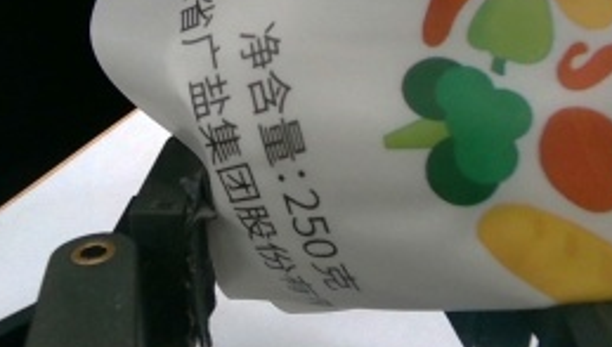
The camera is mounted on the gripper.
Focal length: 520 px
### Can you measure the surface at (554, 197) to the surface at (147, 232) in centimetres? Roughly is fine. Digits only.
5

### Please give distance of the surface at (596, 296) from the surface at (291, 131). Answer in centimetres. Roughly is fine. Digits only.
4

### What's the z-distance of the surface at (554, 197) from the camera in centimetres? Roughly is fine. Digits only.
6

